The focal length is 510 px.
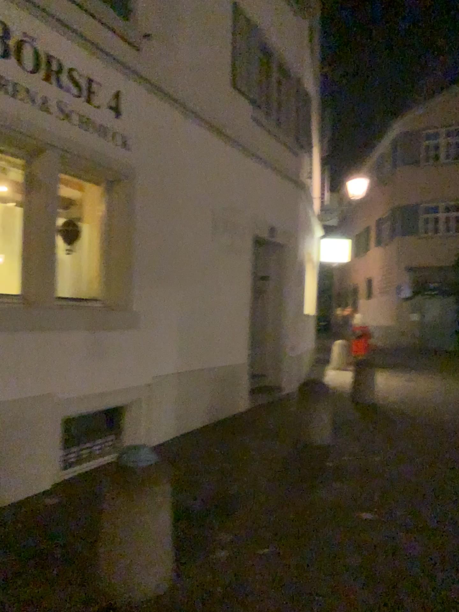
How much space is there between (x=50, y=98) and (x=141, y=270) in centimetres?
168

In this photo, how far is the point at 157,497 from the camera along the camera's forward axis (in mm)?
2635

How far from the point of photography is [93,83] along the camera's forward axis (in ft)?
14.1

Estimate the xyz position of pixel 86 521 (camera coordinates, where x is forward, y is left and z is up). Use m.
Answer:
(3.38, 0.94, -1.46)

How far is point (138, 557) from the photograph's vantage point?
99.9 inches

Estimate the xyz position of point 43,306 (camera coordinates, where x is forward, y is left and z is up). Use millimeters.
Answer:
(4055, 1467, -53)

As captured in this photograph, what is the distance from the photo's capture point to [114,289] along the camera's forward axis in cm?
474

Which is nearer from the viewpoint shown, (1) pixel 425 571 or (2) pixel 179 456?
(1) pixel 425 571

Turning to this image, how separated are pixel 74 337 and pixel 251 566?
222 cm

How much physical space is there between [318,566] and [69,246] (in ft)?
10.6

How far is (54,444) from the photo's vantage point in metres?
4.01

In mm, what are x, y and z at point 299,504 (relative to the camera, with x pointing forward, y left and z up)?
(3814, -523, -1525)

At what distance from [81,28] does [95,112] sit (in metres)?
0.64

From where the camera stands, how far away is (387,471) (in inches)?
185

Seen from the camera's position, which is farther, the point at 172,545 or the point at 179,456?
the point at 179,456

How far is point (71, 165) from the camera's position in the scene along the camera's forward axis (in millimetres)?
4195

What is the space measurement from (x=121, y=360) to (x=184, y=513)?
1616 millimetres

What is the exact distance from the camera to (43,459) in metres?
3.88

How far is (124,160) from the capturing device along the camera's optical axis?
4629 mm

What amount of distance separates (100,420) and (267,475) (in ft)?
5.12
